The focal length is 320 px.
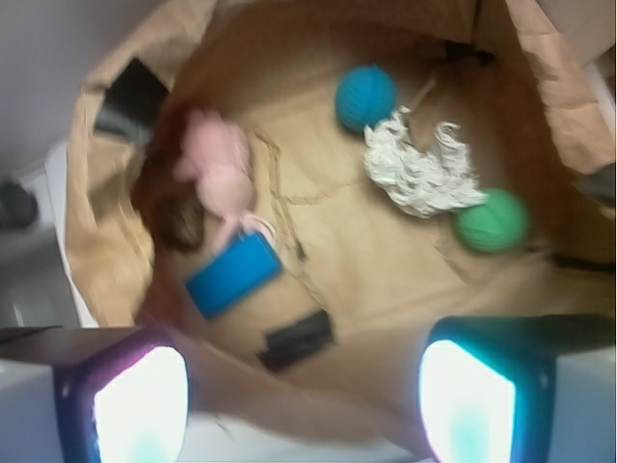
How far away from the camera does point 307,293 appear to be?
8.12 inches

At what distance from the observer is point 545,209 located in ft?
0.567

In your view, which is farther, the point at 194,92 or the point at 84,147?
the point at 194,92

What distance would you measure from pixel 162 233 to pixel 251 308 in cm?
7.4

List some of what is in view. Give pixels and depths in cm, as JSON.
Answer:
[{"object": "pink toy", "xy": [218, 167], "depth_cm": 18.9}, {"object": "block", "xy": [234, 273], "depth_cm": 19.7}]

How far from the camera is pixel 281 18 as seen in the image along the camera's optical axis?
0.173 m

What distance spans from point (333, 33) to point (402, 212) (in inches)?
4.71

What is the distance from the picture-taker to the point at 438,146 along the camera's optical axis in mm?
184

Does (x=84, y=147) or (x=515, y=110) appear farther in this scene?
(x=515, y=110)

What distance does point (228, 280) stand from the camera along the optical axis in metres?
0.198

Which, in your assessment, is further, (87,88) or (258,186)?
(258,186)

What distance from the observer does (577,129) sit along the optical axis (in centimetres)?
11.3

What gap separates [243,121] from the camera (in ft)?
0.701

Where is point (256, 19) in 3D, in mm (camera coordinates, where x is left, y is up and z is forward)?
(20, 117, 166)

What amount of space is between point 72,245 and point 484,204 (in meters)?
0.206

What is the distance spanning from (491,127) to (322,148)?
0.108 metres

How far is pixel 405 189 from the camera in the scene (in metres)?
0.181

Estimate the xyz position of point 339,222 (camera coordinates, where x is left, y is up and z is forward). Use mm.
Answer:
(-30, 9, 208)
